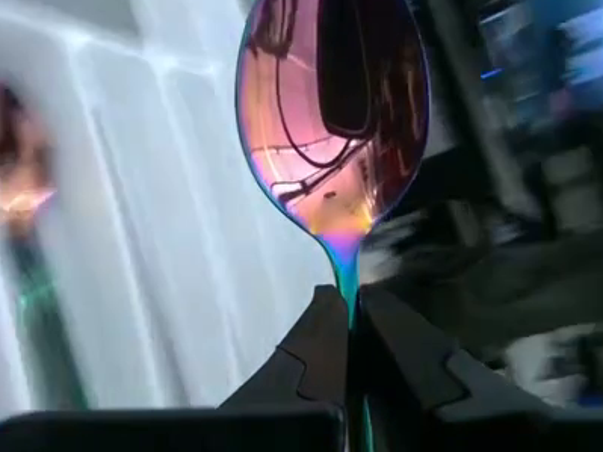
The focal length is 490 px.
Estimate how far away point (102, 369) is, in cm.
23.0
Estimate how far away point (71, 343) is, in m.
0.224
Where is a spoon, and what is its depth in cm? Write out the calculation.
Pixel: (331, 80)
Endpoints: (242, 141), (425, 141)
Size in the image = 425 - 242 = 183 px
Real size: about 3.6 cm
Depth = focal length * real size / size in the image = 490 * 3.6 / 183 = 9.6 cm
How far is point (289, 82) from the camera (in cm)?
9.4
